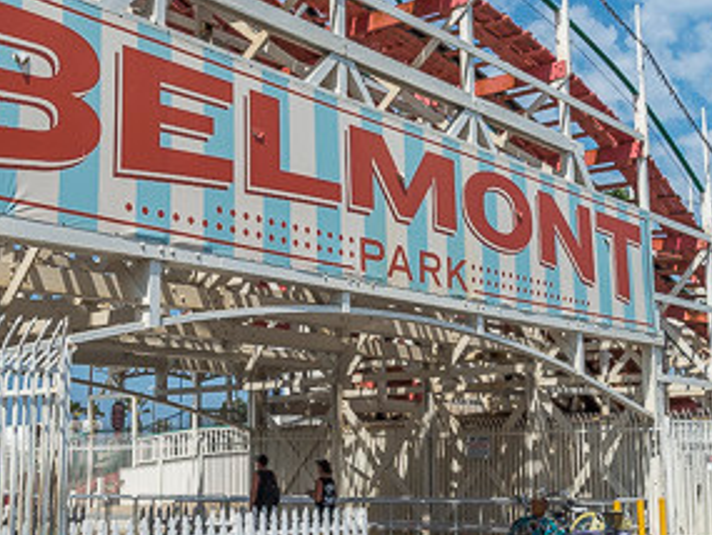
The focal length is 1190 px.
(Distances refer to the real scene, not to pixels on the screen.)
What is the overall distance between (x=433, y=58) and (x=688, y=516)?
973cm

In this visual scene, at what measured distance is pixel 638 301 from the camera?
22.3 meters

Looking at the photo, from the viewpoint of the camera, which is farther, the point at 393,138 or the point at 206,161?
the point at 393,138

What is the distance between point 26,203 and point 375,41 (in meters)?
10.4

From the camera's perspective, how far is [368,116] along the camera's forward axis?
16.3 m

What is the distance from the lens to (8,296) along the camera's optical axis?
14.0 meters

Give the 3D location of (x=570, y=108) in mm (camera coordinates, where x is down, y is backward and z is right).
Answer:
(-3061, -22788, 4151)

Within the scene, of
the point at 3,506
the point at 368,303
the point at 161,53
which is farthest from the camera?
the point at 368,303

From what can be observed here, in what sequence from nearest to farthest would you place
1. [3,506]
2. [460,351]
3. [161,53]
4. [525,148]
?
[3,506], [161,53], [460,351], [525,148]

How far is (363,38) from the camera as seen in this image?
20.4 m

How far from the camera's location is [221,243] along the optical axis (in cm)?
1356

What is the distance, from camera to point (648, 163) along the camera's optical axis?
24.5 meters

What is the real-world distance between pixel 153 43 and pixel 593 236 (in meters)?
10.5

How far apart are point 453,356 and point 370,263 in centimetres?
535

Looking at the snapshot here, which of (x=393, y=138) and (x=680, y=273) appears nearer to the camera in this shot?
(x=393, y=138)

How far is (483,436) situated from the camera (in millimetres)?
23604

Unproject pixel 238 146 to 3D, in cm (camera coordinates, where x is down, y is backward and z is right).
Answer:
(-143, -1405, -137)

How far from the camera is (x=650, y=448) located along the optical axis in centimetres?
2172

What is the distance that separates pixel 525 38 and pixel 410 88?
17.3 feet

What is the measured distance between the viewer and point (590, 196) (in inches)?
845

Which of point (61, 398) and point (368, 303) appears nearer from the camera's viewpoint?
point (61, 398)

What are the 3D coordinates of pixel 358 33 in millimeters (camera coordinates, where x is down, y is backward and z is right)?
(-3958, -20150, 53)

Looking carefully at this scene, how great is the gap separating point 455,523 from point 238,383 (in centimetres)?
524
